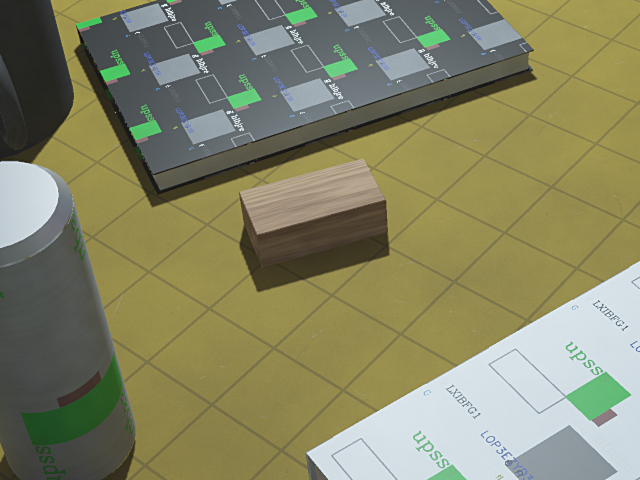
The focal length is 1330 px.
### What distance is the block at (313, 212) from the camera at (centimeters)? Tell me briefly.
Somewhere near 60 centimetres.

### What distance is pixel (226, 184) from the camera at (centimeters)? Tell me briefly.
Somewhere near 66 centimetres.

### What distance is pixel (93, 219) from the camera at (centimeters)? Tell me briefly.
Somewhere near 64 centimetres.

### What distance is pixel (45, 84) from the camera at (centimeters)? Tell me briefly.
Somewhere near 68 centimetres.

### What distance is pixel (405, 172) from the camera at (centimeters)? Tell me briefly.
Somewhere near 65 centimetres.

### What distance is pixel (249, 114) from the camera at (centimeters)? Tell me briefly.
Somewhere near 67 centimetres.

